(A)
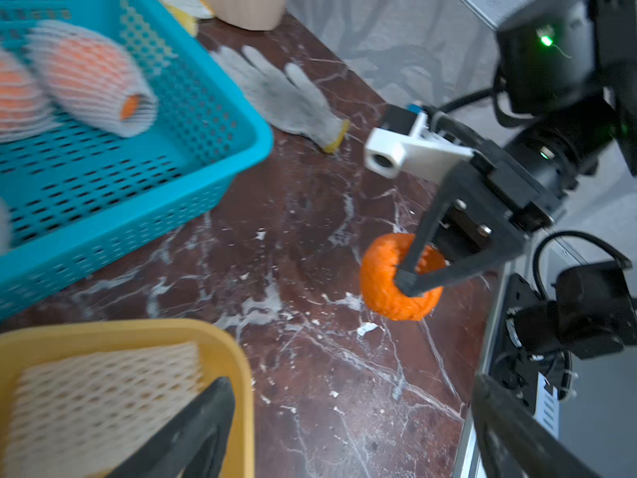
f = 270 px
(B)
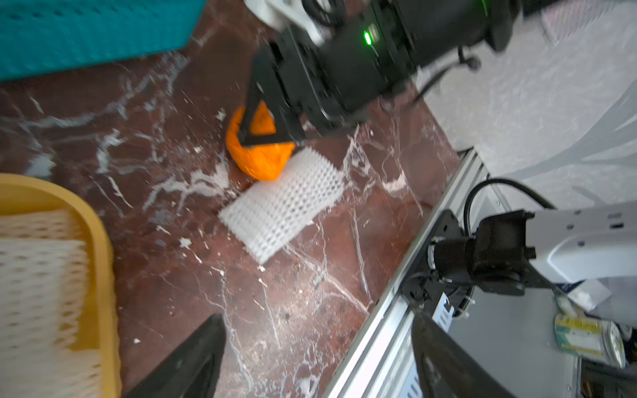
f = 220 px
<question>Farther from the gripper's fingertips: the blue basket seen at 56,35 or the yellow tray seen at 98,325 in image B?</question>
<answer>blue basket</answer>
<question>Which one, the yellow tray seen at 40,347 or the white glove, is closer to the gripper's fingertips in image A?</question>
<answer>yellow tray</answer>
